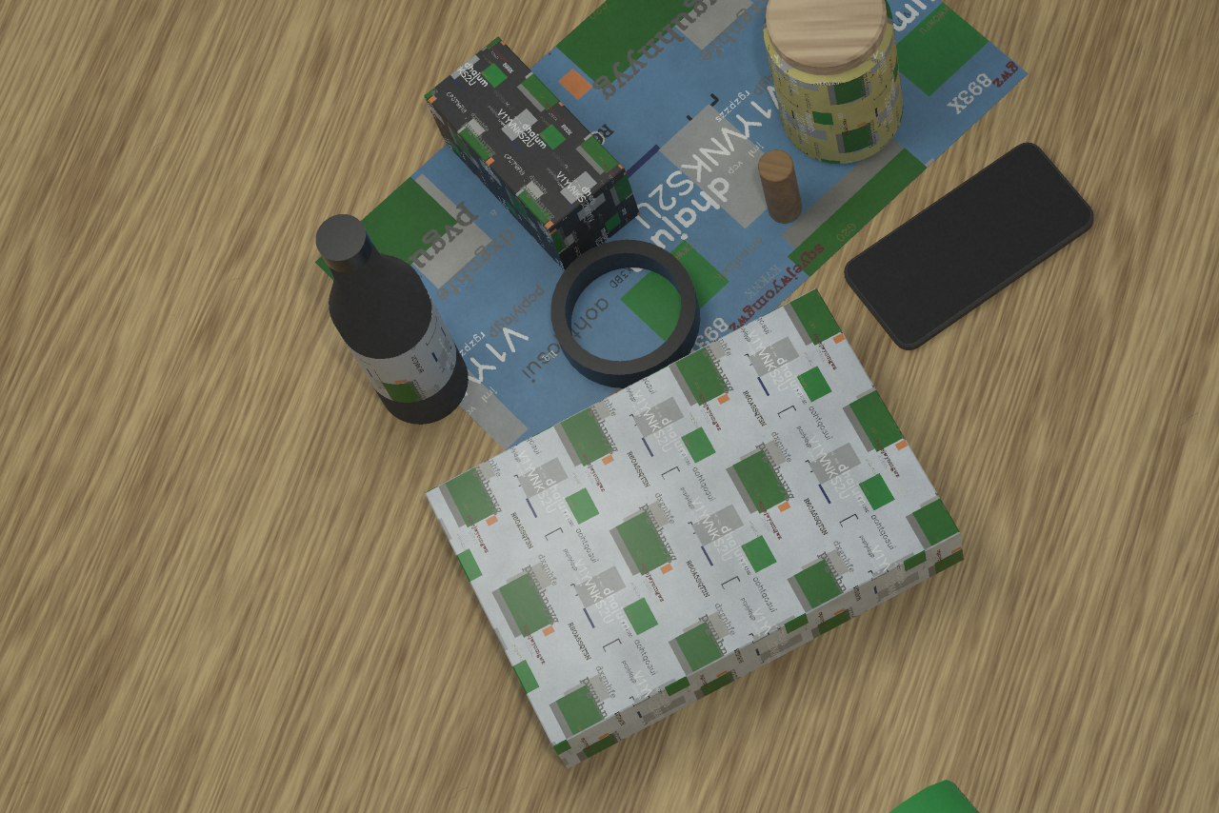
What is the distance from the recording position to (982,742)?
69.07 inches

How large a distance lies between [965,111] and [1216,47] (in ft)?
0.556

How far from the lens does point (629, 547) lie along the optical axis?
1.776m

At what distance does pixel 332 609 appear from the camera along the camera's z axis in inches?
72.79

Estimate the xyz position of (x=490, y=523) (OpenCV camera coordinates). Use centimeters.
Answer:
(-7.4, 7.3, 179.5)

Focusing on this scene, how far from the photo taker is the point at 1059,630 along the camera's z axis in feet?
5.814

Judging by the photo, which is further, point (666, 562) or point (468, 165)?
point (468, 165)

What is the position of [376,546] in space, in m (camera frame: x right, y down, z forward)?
(-0.150, 0.091, 1.860)

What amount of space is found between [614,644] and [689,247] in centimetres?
29.4

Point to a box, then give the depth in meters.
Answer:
(694, 527), 1.774 meters

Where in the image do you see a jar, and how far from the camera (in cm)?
[834,75], 179.3 cm

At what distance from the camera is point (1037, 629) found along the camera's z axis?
177.4cm

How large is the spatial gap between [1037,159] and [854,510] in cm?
28.4

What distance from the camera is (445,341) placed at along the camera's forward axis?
182.2 cm

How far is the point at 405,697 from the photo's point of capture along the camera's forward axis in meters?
1.820

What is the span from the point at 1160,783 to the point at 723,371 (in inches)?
14.45

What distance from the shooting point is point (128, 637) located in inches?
73.36

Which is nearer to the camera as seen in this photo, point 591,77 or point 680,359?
point 680,359
